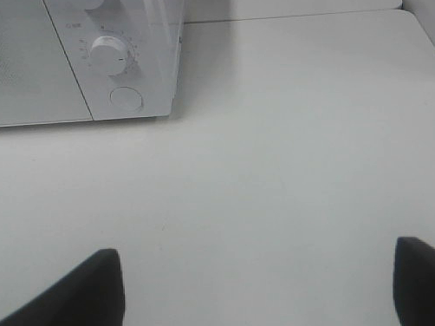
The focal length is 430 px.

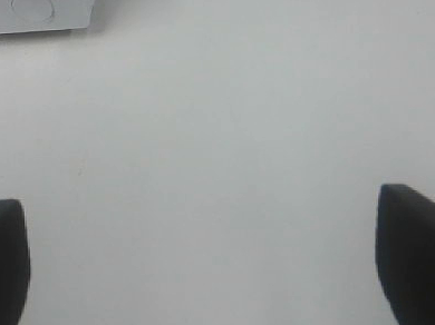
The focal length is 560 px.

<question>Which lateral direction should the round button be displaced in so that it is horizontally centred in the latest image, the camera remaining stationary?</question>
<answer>right</answer>
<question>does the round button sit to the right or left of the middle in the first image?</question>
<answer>left</answer>
